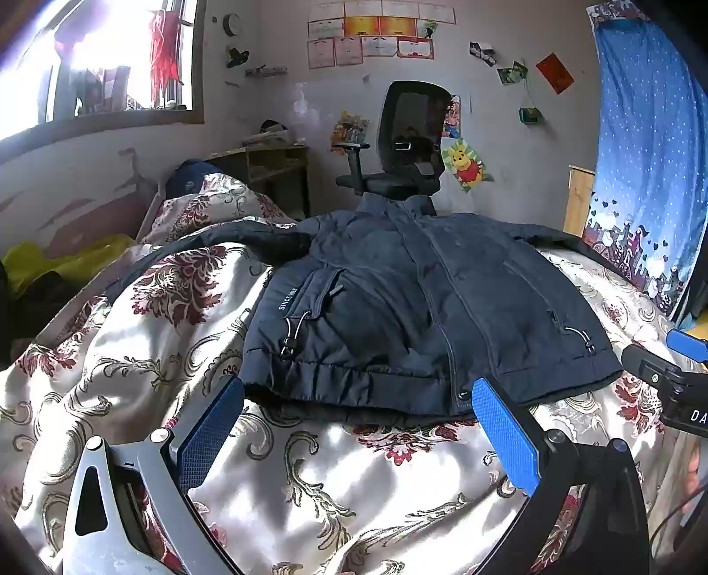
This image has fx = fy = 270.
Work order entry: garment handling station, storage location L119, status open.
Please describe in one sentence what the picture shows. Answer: A dark jacket lies spread out on a bed with a floral-patterned cover, with gripper jaws in the foreground and an office chair, a window and a decorated wall in the background.
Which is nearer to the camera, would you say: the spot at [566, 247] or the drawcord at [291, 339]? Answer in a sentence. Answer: Between the spot at [566, 247] and the drawcord at [291, 339], the lens is nearest to the drawcord at [291, 339].
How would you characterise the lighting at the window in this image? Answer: Very bright and overexposed.
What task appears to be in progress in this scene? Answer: Possibly folding or arranging a garment.
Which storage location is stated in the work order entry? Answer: The stated storage location is L119.
